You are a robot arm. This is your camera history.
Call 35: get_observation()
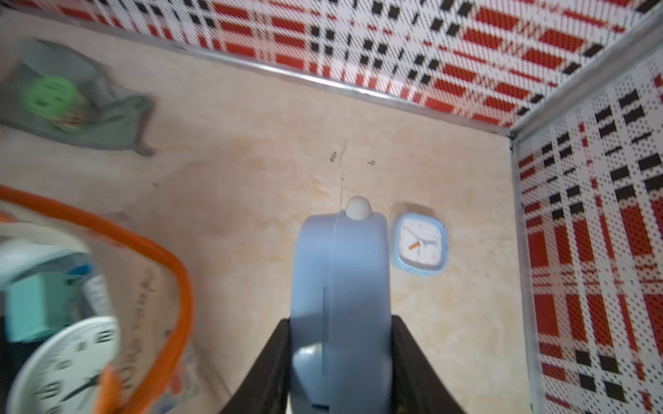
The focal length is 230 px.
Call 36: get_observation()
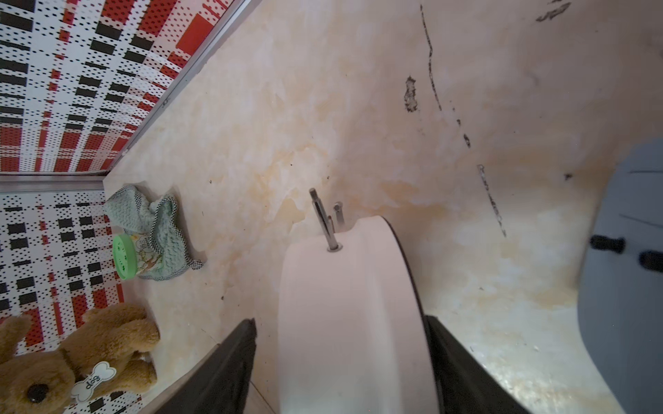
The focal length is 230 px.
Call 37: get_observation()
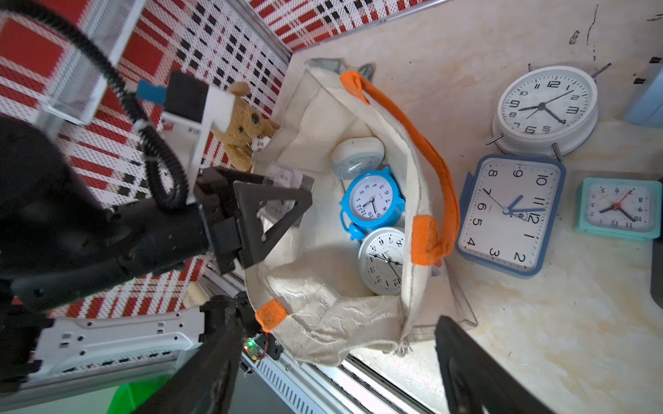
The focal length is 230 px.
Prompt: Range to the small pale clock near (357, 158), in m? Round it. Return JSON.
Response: {"answer_m": 0.42}

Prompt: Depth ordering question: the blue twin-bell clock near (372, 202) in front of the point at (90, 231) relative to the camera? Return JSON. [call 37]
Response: {"answer": false}

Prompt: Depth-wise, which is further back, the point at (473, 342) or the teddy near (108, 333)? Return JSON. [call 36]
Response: {"answer": "teddy near (108, 333)"}

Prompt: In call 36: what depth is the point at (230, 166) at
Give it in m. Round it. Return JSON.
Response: {"answer_m": 0.27}

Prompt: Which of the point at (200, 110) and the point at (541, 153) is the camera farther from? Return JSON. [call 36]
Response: {"answer": "point at (200, 110)"}

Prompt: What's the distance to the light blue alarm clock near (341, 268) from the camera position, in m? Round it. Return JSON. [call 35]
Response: {"answer_m": 0.09}

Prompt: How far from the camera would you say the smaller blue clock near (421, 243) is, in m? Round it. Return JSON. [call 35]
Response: {"answer_m": 0.39}

